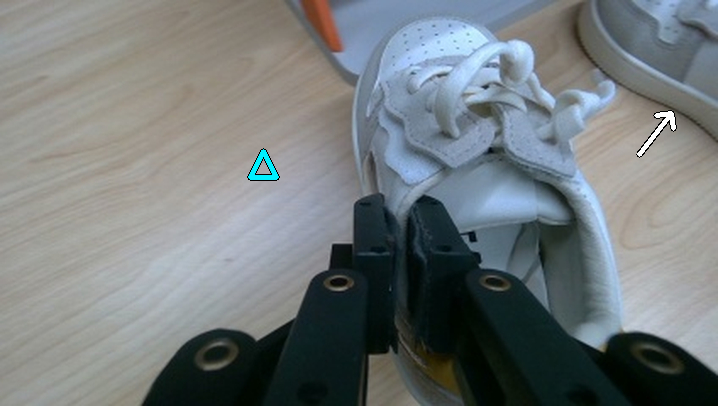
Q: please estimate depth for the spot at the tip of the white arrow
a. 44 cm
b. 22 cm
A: b
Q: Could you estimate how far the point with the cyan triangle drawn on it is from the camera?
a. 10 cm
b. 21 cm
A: b
